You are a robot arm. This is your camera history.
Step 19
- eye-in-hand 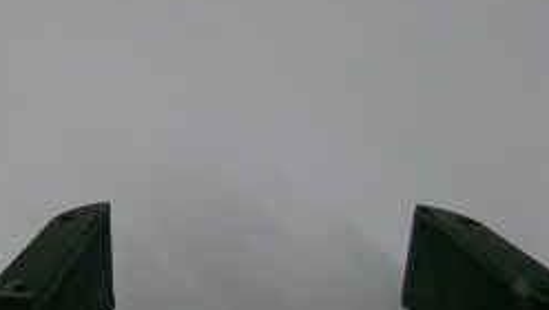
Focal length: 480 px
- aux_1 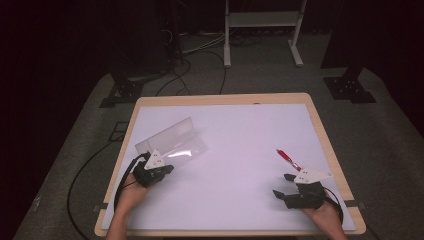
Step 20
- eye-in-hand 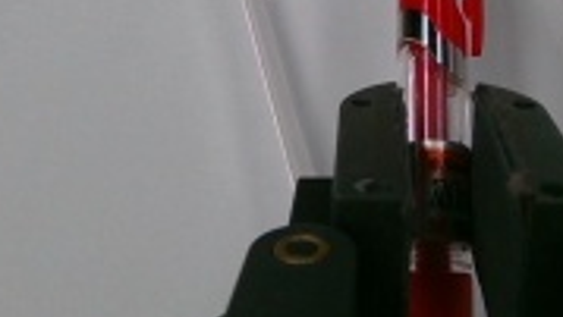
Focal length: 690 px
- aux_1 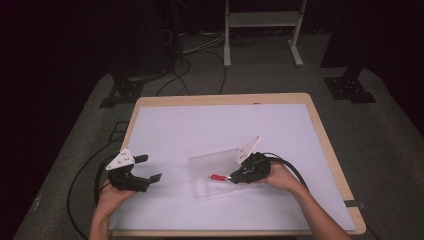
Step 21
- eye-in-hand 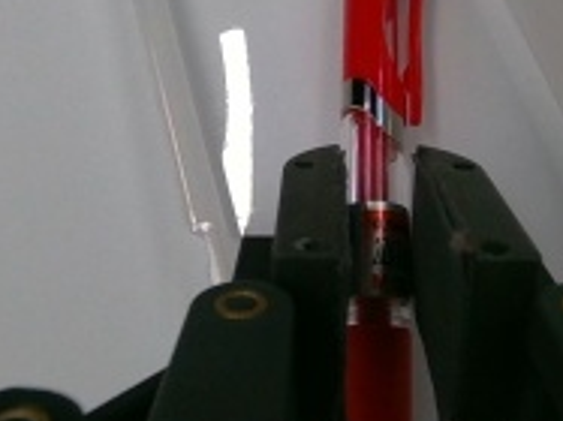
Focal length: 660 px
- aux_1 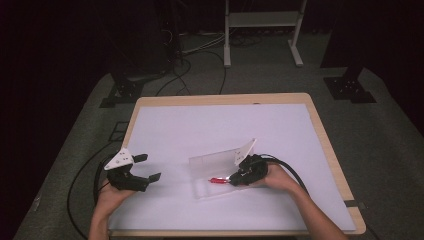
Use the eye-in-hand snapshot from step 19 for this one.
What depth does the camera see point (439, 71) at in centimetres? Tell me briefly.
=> Roughly 19.4 centimetres from the viewpoint.
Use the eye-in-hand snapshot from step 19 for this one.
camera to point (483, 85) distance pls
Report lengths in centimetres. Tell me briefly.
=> 19.2 centimetres from the camera.
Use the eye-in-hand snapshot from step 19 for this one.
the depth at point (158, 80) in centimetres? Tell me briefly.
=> Approximately 17.5 centimetres.
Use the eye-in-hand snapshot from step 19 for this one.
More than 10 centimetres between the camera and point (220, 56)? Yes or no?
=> Yes.
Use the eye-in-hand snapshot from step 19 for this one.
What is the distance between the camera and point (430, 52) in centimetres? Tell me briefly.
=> Looks like 20.1 centimetres.
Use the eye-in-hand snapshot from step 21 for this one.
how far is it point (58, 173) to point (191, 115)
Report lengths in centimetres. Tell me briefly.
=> 3.0 centimetres or so.
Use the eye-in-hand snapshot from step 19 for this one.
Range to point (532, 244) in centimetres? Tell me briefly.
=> Point (532, 244) sits about 14.8 centimetres away.
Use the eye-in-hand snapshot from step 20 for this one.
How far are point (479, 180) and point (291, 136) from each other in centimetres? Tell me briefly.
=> I get 7.3 centimetres.
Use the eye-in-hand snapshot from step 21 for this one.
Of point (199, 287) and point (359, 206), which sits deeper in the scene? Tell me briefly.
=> Point (199, 287), I'd say.
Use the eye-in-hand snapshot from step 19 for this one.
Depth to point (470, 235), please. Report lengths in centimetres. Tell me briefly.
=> Estimated at 8.6 centimetres.
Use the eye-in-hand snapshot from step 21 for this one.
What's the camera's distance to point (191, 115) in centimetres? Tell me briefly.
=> About 13.4 centimetres from the camera.
